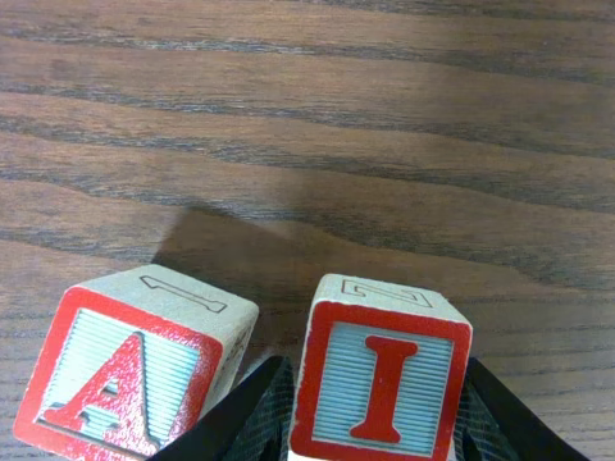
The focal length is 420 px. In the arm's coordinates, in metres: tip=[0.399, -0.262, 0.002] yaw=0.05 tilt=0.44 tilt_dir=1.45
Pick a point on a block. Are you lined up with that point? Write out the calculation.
Block: at (387, 343)
Spot straight below the gripper: (365, 378)
Error right in the image ≈ 0.003 m
Error up in the image ≈ 0.013 m
Image right, in the arm's axes = (cos(yaw), sin(yaw)) = (cos(0.05), sin(0.05)) = (0.999, 0.050)
Image up, in the arm's axes = (-sin(yaw), cos(yaw)) = (-0.050, 0.999)
Move = error right × image right + error up × image up = 0.003 × (0.999, 0.050) + 0.013 × (-0.050, 0.999) = (0.002, 0.013) m
New position = tip + move = (0.399, -0.262) + (0.002, 0.013) = (0.401, -0.249) m
Length of the move = √(0.002² + 0.013²) = 0.013 m
Lined up (within 0.02 m)? 0.013 < 0.02, so yes
